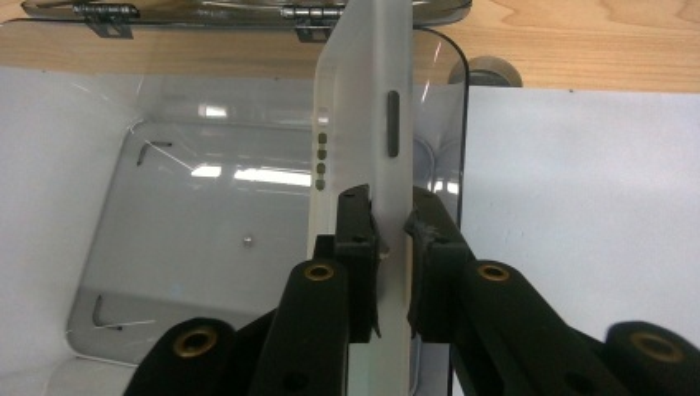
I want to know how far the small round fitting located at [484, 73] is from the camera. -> About 26.4 centimeters.
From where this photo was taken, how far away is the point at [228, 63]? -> About 27.0 centimeters.
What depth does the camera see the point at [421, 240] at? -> About 7.9 centimeters.
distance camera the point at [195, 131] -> About 25.7 centimeters.
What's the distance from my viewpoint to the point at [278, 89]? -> About 25.8 centimeters.
